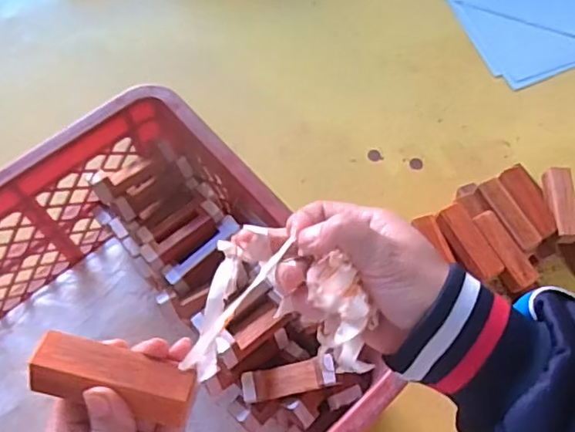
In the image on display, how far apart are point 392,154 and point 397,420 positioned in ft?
0.973

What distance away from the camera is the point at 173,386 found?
0.274 m

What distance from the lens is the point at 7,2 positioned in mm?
752

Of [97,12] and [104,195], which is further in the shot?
[97,12]

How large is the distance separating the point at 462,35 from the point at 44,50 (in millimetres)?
534

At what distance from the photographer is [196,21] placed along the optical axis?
2.492 feet

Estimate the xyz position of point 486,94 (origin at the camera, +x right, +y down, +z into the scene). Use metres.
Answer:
(0.249, -0.152, 0.704)

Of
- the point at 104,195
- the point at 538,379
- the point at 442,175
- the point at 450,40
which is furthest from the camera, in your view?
the point at 450,40

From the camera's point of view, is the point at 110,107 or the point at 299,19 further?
the point at 299,19

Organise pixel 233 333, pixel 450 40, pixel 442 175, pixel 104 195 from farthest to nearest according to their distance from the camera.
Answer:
pixel 450 40 > pixel 442 175 > pixel 104 195 > pixel 233 333

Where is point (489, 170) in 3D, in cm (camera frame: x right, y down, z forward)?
(23.2, -5.2, 65.0)

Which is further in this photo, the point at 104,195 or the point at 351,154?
the point at 351,154

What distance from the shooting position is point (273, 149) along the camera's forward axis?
26.29 inches

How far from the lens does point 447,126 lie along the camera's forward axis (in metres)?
0.681

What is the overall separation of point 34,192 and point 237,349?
21.2 centimetres

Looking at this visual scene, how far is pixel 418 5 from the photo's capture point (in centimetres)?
74.8

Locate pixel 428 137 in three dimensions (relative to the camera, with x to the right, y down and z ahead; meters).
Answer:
(0.170, -0.094, 0.677)

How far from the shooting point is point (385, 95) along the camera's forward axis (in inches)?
27.63

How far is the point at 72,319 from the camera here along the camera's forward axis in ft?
1.839

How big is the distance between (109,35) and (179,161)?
0.308 metres

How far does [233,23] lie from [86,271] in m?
0.385

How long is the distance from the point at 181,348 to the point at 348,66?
0.516 meters

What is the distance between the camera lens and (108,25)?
744 mm
